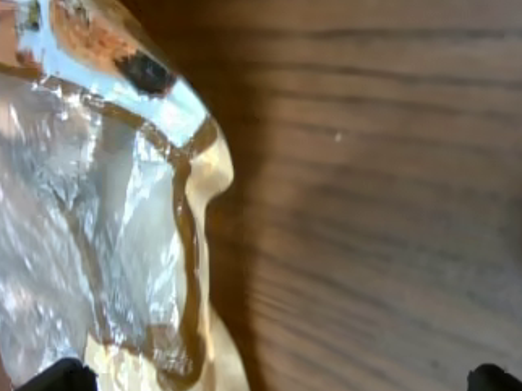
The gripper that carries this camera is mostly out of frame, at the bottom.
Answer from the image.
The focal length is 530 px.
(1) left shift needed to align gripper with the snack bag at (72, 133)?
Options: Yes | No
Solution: Yes
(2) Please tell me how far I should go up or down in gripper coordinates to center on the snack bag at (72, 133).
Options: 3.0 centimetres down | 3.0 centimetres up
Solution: 3.0 centimetres up
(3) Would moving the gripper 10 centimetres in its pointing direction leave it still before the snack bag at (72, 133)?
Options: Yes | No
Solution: No
